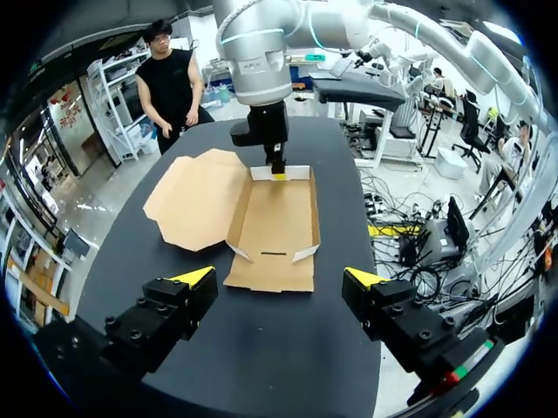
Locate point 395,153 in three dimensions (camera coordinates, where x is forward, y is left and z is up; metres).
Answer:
(1.548, -1.159, 0.512)

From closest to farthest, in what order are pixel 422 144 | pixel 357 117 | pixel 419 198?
pixel 419 198 → pixel 422 144 → pixel 357 117

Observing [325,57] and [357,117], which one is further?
[325,57]

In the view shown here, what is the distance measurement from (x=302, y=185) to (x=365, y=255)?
205mm

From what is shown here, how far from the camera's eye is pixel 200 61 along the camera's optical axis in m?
3.091

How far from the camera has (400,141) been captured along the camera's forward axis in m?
1.434

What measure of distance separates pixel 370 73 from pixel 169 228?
4.256 meters

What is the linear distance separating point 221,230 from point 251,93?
8.96 inches

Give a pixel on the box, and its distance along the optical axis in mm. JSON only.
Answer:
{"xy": [275, 228], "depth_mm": 342}

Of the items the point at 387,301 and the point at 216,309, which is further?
the point at 216,309

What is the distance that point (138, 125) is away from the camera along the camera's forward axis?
6.822ft

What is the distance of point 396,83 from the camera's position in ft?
4.308

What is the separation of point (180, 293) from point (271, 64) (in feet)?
0.934

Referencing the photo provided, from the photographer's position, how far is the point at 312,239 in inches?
12.58

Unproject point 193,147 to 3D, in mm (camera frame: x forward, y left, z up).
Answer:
(600, 317, 208)

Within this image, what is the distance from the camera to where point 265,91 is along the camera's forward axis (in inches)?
9.30

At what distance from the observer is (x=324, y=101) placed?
3.775 ft

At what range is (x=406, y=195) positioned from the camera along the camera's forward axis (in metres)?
1.361
